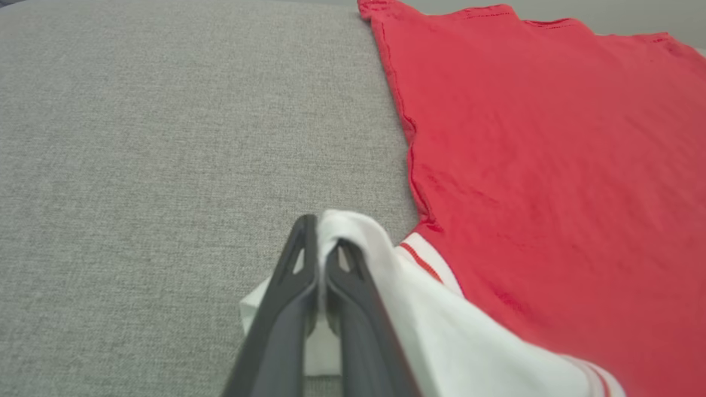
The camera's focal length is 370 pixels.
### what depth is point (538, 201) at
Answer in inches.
8.3 inches

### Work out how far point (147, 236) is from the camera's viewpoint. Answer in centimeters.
16.4 centimeters

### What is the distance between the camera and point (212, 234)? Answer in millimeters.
170 millimeters

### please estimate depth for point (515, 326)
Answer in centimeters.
16.1 centimeters

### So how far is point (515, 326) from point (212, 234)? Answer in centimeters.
14.0 centimeters

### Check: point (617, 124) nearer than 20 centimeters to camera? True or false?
False

